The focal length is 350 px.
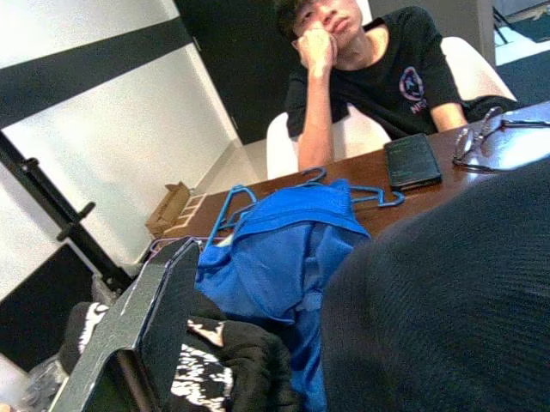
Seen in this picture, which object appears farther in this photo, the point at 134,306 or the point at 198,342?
the point at 198,342

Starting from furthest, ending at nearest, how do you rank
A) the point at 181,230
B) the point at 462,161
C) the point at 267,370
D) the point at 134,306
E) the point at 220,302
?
1. the point at 181,230
2. the point at 462,161
3. the point at 220,302
4. the point at 267,370
5. the point at 134,306

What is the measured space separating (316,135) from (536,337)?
29.03 inches

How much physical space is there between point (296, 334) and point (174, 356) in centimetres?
23.1

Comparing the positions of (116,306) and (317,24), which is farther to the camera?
(317,24)

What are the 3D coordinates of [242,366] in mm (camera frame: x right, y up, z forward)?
(-23, -111, 238)

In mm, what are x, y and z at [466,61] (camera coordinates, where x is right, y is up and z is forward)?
(518, 391, 941)

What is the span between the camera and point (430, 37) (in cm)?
81.4

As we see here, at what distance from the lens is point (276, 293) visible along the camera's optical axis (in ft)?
0.981

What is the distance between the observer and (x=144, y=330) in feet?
0.235

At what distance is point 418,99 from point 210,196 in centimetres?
55.3

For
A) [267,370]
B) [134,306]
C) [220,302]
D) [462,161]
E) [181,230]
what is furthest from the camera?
[181,230]

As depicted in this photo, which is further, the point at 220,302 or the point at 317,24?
the point at 317,24

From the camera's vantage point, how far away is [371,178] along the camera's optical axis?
0.594 metres

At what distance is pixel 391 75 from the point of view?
833 mm

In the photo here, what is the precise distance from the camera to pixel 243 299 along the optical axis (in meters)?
0.319

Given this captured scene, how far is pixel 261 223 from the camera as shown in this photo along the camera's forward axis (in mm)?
331

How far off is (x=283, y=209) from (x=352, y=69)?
63.4cm

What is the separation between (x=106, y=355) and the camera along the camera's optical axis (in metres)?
0.067

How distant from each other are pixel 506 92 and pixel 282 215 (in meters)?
0.912

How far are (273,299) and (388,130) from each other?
679 millimetres

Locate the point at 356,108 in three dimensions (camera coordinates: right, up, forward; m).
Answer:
(0.197, 0.237, 0.858)

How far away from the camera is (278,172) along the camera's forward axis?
2.935ft
